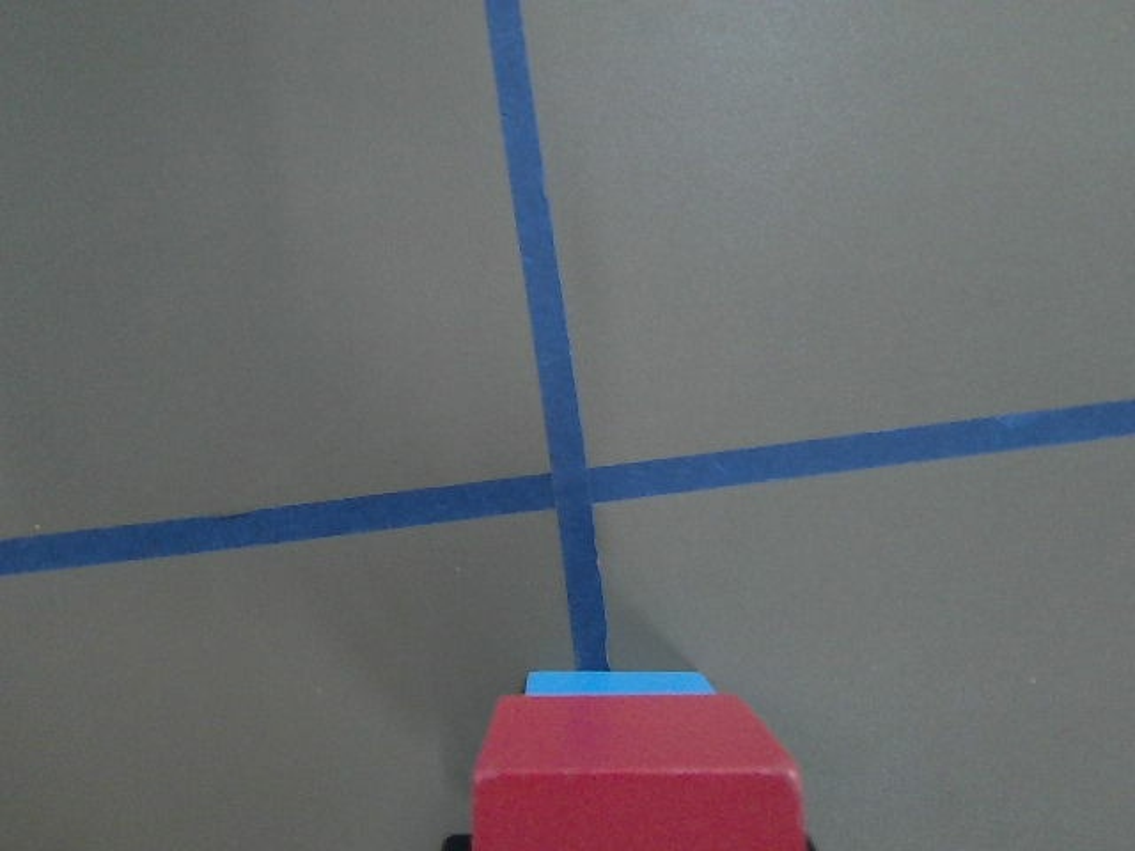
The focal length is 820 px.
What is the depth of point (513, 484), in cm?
23.0
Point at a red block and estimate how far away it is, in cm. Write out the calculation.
Location: (683, 772)
Edges: (476, 772), (798, 772)
Size in pixels = 798 - 476 = 322 px
Real size: about 5.2 cm
Distance = focal length * real size / size in pixels = 820 * 5.2 / 322 = 13.2 cm
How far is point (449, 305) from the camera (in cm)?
23.2
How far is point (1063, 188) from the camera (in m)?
0.233
